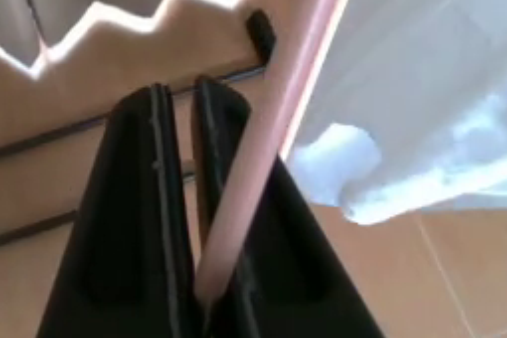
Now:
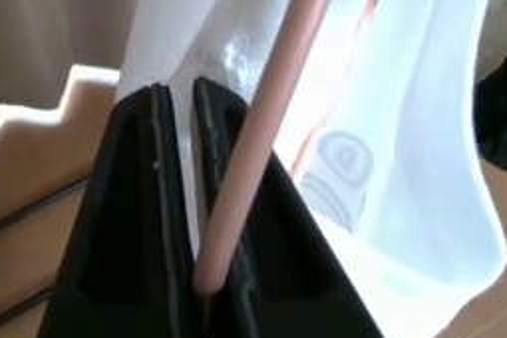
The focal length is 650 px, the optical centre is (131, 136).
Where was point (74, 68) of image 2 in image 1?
out of view
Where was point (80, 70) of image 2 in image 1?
out of view
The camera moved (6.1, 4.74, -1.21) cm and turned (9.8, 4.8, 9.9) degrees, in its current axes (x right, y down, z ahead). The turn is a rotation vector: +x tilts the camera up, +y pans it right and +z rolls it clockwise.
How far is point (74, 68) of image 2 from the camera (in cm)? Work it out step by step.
In image 1: out of view, so can't triangulate
Estimated depth ≈ 130.3 cm
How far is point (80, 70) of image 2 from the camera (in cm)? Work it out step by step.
In image 1: out of view, so can't triangulate
Estimated depth ≈ 132.9 cm
